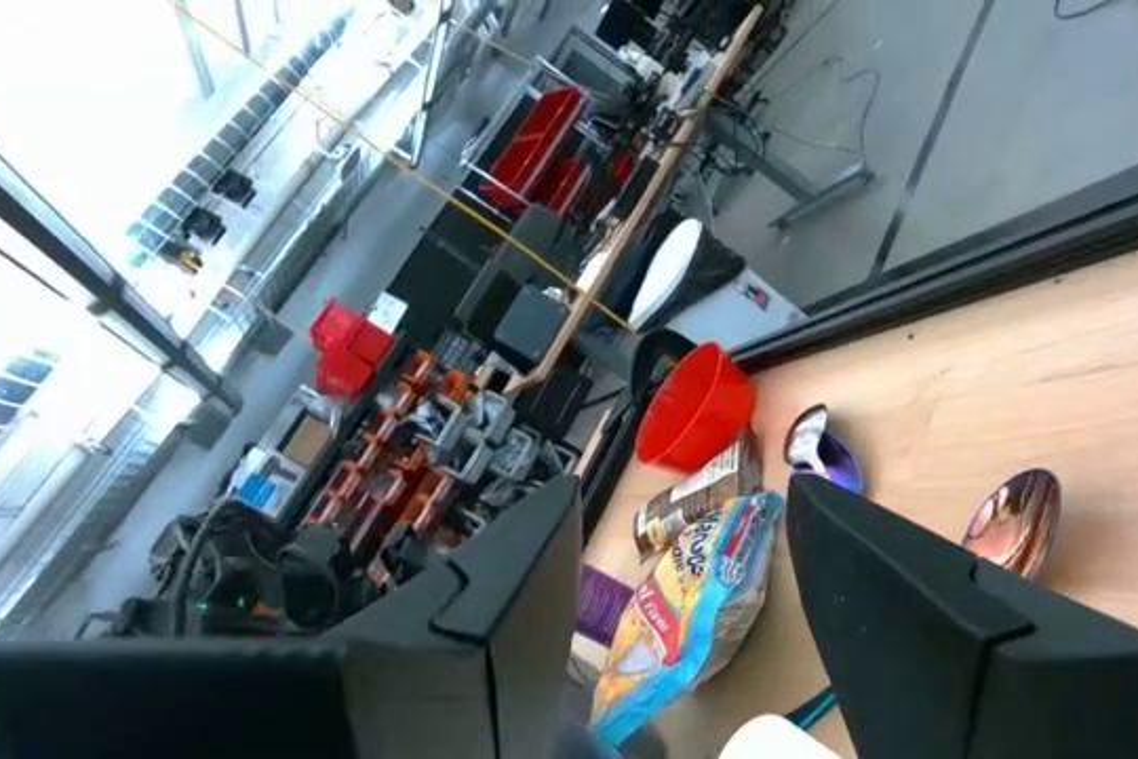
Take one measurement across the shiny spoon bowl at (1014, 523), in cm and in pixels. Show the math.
Actual size ~ 2.7 cm
Opposite edges: (988, 500), (1054, 533)
Size in pixels = sqrt((1054 - 988)**2 + (533 - 500)**2) = 74 px
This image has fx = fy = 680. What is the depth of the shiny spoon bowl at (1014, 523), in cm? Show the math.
Depth = focal length * actual size / size in pixels = 680 * 2.7 / 74 = 24.8 cm
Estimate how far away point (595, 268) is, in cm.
251.8
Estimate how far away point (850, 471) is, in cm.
37.7
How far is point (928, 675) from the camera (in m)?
0.067
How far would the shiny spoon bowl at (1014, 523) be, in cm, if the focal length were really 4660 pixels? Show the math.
Depth = focal length * actual size / size in pixels = 4660 * 2.7 / 74 = 170.0 cm
